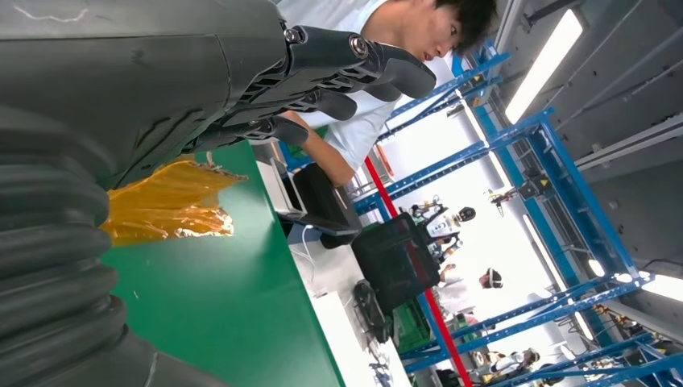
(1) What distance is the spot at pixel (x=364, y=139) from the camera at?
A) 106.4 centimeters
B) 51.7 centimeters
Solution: A
